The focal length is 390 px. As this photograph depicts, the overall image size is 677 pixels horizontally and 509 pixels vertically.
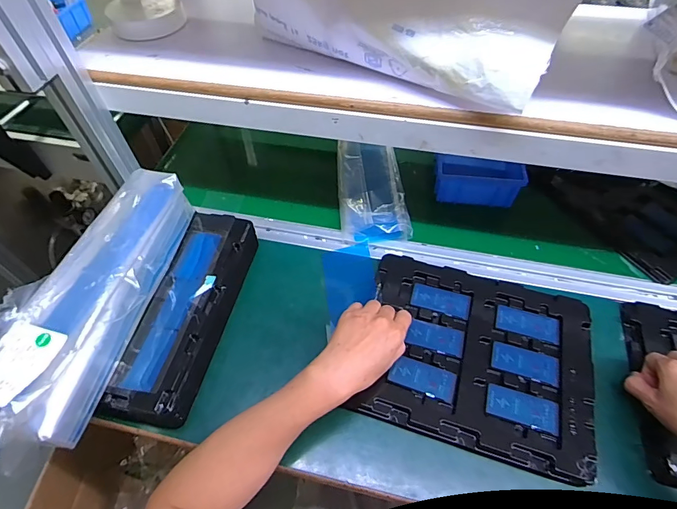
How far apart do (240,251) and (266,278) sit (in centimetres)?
5.4

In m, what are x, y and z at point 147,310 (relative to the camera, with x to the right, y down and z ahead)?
(-0.235, 0.069, 0.487)

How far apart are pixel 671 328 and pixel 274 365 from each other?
50.3 cm

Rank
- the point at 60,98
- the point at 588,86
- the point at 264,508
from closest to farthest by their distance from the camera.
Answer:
the point at 60,98 → the point at 588,86 → the point at 264,508

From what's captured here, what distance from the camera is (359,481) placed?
0.42 m

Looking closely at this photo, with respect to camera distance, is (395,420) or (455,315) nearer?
(395,420)

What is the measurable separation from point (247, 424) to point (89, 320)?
196 mm

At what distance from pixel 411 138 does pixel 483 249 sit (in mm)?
240

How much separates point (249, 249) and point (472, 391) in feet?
1.15

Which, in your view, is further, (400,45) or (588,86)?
(588,86)

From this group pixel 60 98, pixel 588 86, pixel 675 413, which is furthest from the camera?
pixel 588 86

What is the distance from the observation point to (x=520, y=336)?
49.0 cm

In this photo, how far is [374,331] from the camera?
42.4 cm

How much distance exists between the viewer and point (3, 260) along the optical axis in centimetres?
91.9

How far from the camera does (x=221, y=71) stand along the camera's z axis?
1.585ft

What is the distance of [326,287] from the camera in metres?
0.57

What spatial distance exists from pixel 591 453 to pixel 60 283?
1.954ft

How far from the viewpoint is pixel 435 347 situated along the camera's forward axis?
485 mm

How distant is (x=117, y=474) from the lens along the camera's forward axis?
980 mm

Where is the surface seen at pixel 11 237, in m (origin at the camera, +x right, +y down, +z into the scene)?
(-0.766, -0.041, 0.923)

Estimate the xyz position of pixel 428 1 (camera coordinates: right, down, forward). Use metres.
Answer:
(0.087, -0.244, 0.382)

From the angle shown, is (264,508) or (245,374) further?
(264,508)

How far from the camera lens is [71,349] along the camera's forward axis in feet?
1.28
